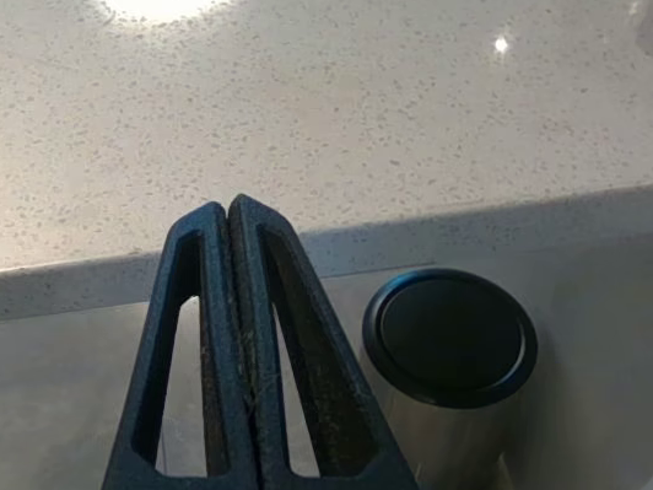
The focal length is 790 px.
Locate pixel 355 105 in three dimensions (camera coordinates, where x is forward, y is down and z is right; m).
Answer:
(0.447, -0.076, 0.014)

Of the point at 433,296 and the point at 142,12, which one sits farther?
the point at 433,296

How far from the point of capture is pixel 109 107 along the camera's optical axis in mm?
439

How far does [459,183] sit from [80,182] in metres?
0.193

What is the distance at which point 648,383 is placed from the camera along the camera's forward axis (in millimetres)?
816

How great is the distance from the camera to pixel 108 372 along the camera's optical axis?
1241 millimetres

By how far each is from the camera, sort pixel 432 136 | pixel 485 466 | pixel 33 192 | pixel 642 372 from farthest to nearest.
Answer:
pixel 485 466
pixel 642 372
pixel 432 136
pixel 33 192

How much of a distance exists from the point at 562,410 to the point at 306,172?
685 mm

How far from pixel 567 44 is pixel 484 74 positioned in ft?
0.185

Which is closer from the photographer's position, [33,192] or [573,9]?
[33,192]

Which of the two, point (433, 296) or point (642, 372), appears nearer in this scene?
point (642, 372)

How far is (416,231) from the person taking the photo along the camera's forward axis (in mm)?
398

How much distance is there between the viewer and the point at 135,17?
1.633 ft

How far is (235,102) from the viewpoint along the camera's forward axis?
1.461ft

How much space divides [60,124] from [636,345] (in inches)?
24.45

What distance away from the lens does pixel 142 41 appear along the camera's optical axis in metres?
0.482

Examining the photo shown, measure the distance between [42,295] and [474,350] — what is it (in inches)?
26.93

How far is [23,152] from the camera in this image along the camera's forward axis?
16.23 inches

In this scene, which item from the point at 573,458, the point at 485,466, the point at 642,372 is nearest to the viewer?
the point at 642,372

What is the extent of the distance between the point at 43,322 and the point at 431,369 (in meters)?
0.698

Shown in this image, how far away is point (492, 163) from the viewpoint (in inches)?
16.59

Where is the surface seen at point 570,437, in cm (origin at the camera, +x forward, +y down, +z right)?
(97.9, 22.5, 27.5)

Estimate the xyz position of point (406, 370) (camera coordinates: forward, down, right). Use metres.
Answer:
(0.950, 0.147, 0.088)
